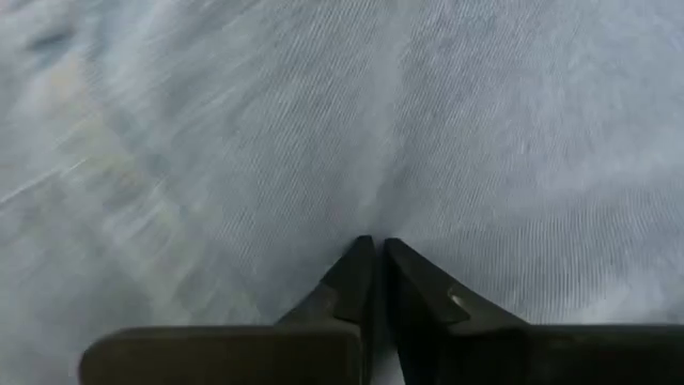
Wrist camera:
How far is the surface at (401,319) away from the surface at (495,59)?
7.8 cm
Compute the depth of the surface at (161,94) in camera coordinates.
9.9 cm
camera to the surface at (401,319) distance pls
8.1 cm
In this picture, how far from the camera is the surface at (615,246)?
10.8 cm
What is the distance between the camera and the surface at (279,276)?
10.7 cm
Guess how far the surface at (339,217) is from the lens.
10.5 cm
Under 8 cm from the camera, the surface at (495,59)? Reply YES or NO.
NO
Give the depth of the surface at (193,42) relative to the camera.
9.8 cm
